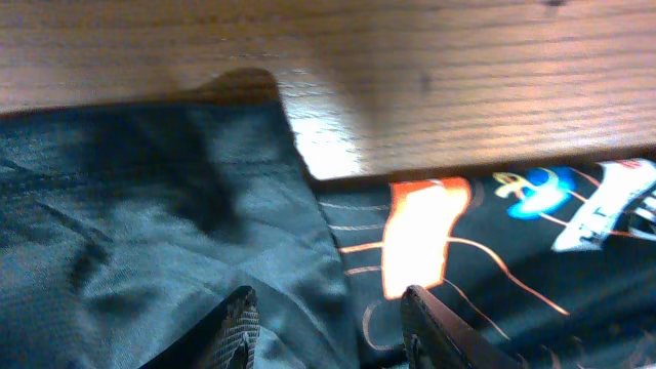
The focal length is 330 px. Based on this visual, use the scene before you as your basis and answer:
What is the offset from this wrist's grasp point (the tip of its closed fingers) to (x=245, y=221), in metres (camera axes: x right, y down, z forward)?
(-0.026, -0.022, 0.009)

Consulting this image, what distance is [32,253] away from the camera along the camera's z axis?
0.097 metres

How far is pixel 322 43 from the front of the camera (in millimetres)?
85

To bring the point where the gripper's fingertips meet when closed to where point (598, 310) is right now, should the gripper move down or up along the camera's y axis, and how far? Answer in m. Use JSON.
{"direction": "down", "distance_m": 0.024}

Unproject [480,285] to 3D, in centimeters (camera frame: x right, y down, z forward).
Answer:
(6.6, 4.4, 14.5)

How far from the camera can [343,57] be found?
0.288ft

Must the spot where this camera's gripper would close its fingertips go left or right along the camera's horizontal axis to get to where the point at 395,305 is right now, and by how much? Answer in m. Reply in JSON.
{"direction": "right", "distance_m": 0.029}

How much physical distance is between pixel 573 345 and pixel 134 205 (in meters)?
0.191

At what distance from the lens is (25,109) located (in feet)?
0.268

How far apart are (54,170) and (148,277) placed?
4.2 cm

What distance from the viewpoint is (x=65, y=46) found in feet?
0.250

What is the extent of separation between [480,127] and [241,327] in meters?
0.091

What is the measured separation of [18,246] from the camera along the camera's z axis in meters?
0.095

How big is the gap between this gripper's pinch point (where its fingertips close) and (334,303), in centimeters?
3.8

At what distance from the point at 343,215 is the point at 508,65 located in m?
0.068

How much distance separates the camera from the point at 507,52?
9.5cm

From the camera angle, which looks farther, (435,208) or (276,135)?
(435,208)

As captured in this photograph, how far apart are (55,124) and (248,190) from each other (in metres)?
0.051

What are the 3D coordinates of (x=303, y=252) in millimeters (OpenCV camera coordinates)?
(-9, 24, 116)

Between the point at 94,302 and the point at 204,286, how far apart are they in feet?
0.115

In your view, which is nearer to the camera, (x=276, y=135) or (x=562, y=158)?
(x=276, y=135)

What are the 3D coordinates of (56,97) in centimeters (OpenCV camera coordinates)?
(-6.8, -2.2, 8.2)

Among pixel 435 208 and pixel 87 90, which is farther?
pixel 435 208

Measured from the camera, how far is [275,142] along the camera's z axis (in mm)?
96

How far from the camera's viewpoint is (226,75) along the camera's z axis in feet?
0.278
